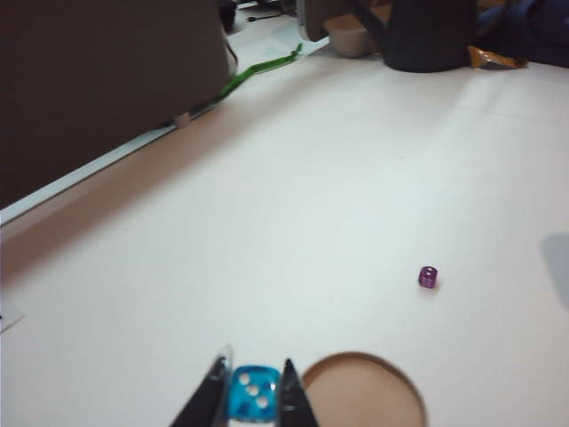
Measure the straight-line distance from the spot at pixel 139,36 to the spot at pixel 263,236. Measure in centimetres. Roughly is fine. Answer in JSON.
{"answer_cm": 29}
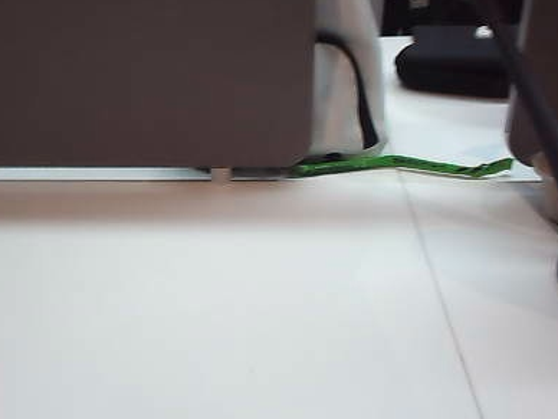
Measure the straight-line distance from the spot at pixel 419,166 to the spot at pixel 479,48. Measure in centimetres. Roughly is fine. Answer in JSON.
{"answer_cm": 37}
